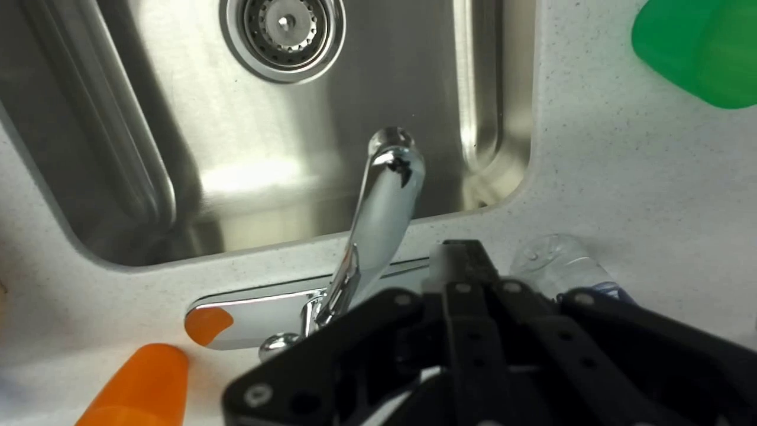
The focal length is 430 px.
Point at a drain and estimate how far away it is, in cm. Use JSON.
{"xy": [285, 33], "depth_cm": 45.1}
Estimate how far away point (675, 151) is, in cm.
36.3
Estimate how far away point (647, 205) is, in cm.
38.6
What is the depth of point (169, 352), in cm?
39.7
